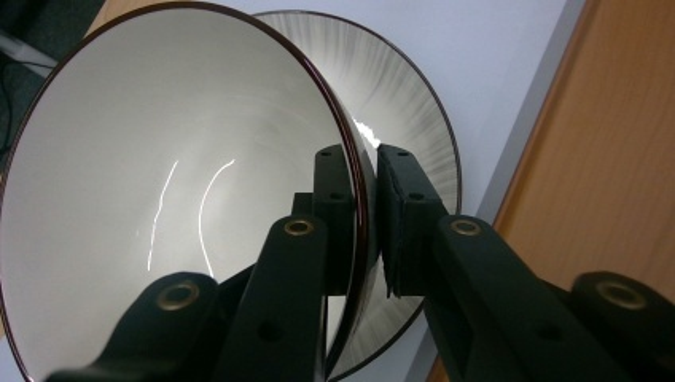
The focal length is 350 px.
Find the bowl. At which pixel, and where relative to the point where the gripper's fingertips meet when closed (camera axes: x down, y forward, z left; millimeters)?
(159, 183), offset (1, 61, 92)

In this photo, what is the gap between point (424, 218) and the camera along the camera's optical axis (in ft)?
0.269

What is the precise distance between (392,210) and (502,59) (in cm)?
13.8

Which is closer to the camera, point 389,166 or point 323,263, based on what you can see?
point 323,263

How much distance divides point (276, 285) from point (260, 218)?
0.363 ft

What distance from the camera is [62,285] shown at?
0.136 metres

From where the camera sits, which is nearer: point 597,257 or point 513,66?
point 597,257

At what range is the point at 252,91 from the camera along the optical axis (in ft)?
0.454

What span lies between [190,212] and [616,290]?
0.555ft

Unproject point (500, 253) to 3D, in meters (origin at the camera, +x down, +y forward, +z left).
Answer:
(0.012, 0.067, -0.032)

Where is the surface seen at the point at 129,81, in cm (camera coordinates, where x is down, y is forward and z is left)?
(-4.3, 13.6, 8.2)

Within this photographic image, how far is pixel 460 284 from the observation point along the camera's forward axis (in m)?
0.063

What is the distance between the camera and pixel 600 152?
0.520 feet

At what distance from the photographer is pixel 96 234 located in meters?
0.152

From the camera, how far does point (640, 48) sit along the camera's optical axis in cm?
16.4

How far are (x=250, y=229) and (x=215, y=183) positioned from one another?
1.14 inches

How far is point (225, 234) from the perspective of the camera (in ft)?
0.569

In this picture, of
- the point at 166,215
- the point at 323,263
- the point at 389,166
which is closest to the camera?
the point at 323,263
